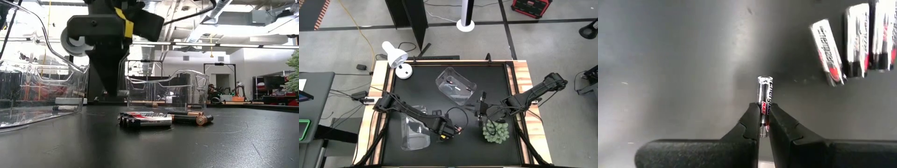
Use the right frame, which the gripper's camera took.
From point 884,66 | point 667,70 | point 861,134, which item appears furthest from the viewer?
point 667,70

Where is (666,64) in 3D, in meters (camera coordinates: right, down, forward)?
(-0.084, -0.021, 0.153)

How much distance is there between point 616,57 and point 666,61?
2.51 inches

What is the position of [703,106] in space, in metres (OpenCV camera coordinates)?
(-0.047, 0.022, 0.157)

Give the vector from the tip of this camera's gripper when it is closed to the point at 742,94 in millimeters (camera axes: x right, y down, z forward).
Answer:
(-16, -10, 34)

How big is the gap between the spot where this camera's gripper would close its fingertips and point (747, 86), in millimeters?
37

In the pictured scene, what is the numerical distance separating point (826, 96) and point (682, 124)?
15.0 cm

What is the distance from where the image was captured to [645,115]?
0.179m

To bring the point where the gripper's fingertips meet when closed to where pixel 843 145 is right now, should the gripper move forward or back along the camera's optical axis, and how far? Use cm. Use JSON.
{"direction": "back", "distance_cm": 7.4}

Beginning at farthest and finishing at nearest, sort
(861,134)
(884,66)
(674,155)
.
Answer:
(861,134)
(884,66)
(674,155)

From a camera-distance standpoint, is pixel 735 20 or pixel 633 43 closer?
pixel 735 20

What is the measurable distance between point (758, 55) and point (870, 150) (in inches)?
4.17

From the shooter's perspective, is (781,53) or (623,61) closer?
(781,53)

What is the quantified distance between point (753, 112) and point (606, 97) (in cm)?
20.3

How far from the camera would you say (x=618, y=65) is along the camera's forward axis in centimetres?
16.7

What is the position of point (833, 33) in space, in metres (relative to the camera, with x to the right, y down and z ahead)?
(0.064, -0.040, 0.113)

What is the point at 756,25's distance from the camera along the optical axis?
0.405 ft

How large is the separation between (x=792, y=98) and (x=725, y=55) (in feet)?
0.234

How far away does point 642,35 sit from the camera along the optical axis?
14.9 cm

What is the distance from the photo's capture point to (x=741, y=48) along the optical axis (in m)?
0.131

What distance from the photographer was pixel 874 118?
0.405 feet

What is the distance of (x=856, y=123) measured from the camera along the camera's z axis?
0.418ft

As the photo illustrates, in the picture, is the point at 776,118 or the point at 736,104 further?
the point at 736,104

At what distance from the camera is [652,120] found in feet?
0.587

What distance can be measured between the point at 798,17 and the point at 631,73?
0.590 feet

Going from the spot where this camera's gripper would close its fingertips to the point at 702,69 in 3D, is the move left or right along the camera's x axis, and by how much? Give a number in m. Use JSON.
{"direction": "left", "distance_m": 0.054}

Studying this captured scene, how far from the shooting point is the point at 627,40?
6.09 inches
